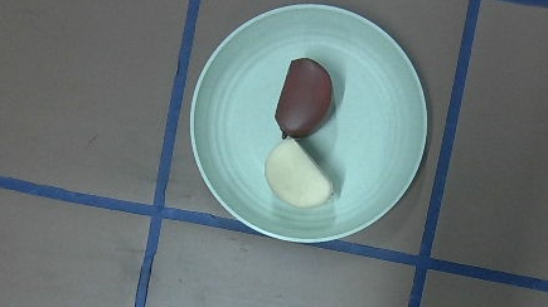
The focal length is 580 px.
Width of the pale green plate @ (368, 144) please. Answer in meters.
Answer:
0.200 m.
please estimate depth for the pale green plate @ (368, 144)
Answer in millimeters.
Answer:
513 mm.
